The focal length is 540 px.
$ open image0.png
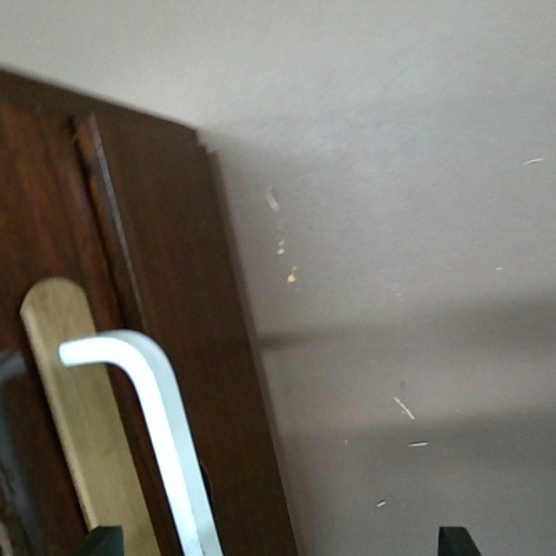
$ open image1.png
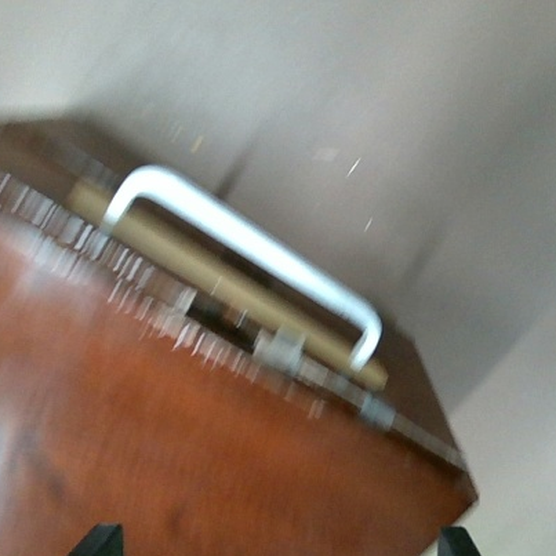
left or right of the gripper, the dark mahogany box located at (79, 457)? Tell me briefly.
The dark mahogany box located at (79, 457)? left.
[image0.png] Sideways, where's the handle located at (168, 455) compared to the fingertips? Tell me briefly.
Maybe 36 millimetres left.
